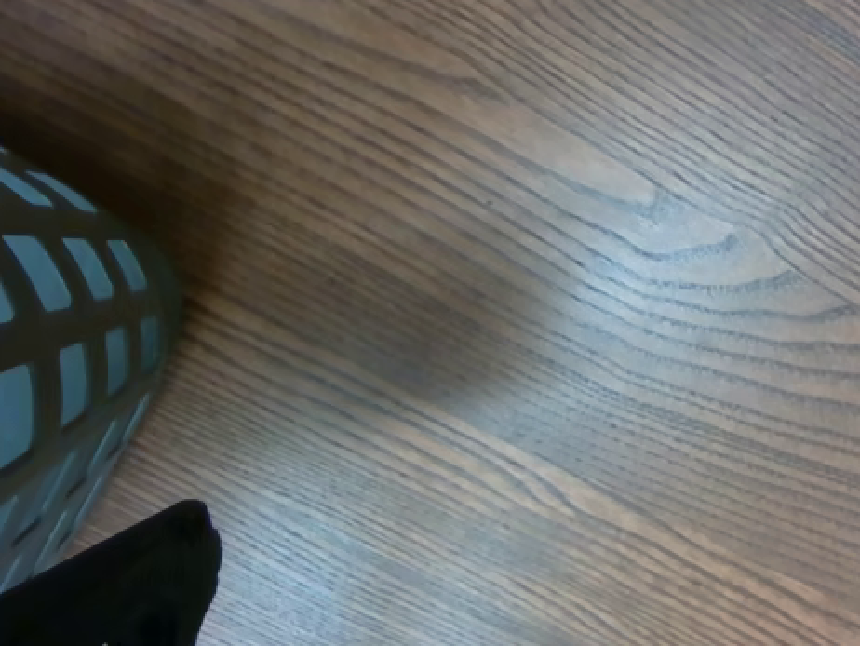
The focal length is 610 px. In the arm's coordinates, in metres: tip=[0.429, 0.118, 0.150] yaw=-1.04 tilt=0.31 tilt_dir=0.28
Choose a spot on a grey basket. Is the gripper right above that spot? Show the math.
Grey basket: at (45, 287)
Where the gripper would land: (480, 347)
Error right in the image ≈ -0.102 m
Error up in the image ≈ 0.034 m
Image right, in the arm's axes = (cos(yaw), sin(yaw)) = (cos(-1.04), sin(-1.04)) = (0.506, -0.862)
Image up, in the arm's axes = (-sin(yaw), cos(yaw)) = (0.862, 0.506)
Move = error right × image right + error up × image up = -0.102 × (0.506, -0.862) + 0.034 × (0.862, 0.506) = (-0.022, 0.105) m
Goal = tip + move = (0.429, 0.118) + (-0.022, 0.105) = (0.407, 0.223) m
Distance to move = √((-0.022)² + 0.105²) = 0.107 m
Lined up (within 0.02 m)? 0.107 ≥ 0.02, so no
